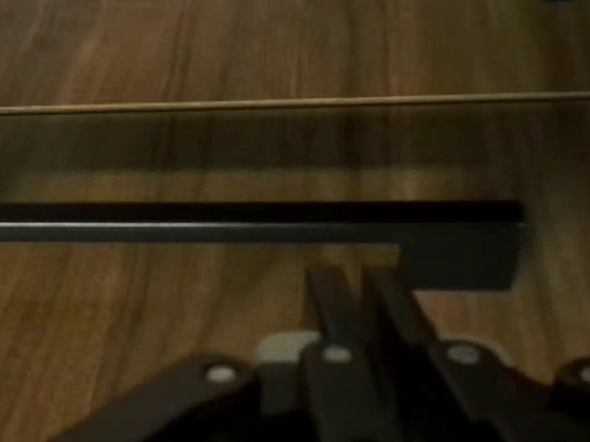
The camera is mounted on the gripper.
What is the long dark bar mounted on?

A brown wood-grain front

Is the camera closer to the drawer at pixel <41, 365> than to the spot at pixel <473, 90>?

yes

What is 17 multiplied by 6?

17 multiplied by 6 is 102.

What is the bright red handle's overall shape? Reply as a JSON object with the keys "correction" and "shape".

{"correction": "The handle is black or dark grey, not bright red.", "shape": "a long straight bar with a squared end"}

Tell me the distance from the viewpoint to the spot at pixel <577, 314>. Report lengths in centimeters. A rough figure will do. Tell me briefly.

Estimated at 25 cm.

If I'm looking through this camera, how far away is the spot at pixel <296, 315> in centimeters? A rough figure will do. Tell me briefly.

26 cm, roughly.

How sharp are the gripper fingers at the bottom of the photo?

Blurry and out of focus

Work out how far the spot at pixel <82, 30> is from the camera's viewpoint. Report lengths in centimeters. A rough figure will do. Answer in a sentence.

I'd say 35 cm.

